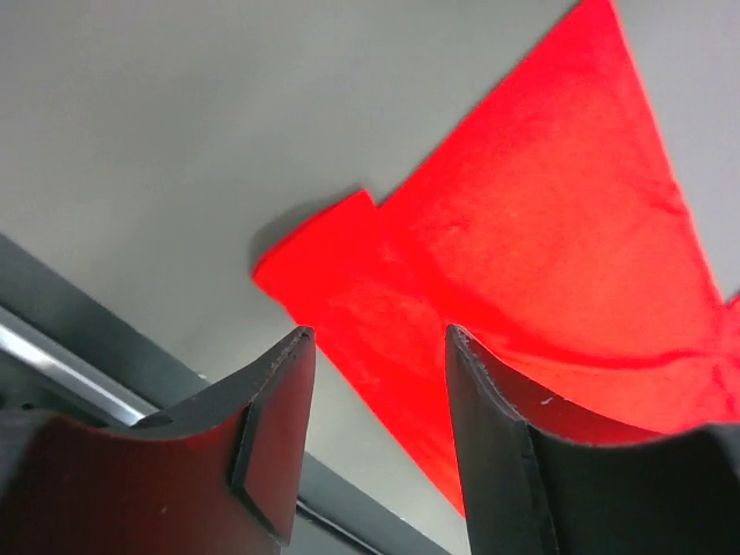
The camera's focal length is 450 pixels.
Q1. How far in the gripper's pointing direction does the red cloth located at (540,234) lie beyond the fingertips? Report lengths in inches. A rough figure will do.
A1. 8 in

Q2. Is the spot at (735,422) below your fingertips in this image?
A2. yes

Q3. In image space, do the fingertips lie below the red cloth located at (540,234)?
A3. yes

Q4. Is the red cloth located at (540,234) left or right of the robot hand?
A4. right

